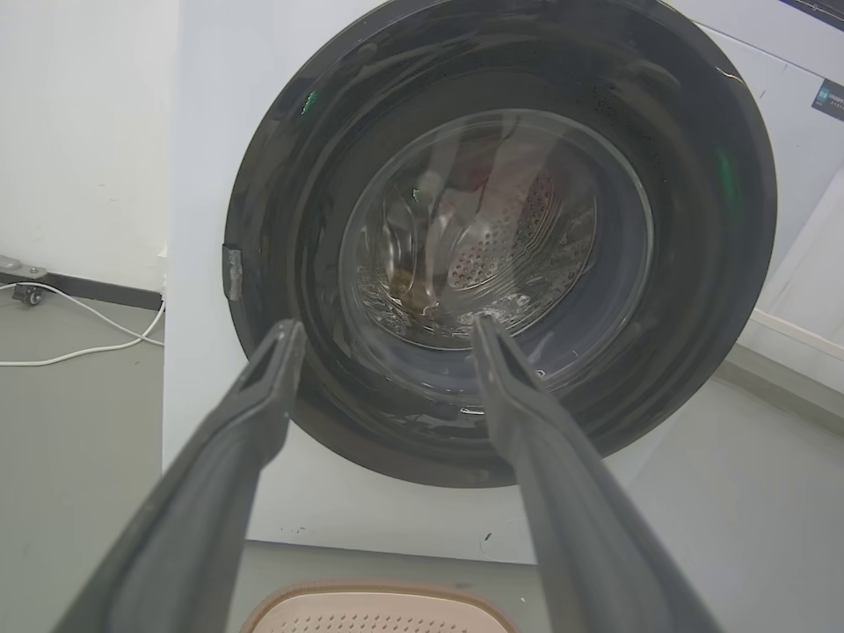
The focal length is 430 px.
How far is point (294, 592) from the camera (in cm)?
43.8
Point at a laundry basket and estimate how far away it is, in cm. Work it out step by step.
Pixel: (374, 601)
Edges: (256, 607), (494, 607)
Span in pixels = 494 - 256 = 238 px
Physical span: about 25.3 cm
Distance from the camera = focal length * physical span / span in pixels = 430 * 25.3 / 238 = 45.7 cm
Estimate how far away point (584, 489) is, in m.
0.061
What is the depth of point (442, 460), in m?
0.497
